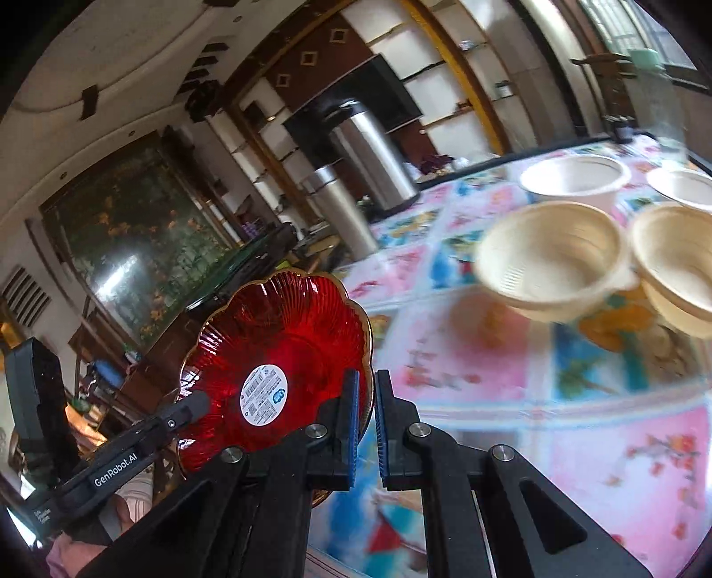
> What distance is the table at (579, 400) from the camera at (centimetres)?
13.3 centimeters
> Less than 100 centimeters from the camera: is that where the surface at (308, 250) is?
no
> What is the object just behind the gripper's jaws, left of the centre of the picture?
A red scalloped bowl
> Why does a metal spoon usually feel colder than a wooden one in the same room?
Metal conducts heat away from your hand faster than wood does.
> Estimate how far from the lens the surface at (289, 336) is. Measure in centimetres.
19.0 centimeters
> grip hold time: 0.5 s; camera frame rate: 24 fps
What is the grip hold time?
The grip hold time is 0.5 s.
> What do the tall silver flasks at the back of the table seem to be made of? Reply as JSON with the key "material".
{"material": "metal"}
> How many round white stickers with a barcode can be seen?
There is one round white sticker with a barcode.
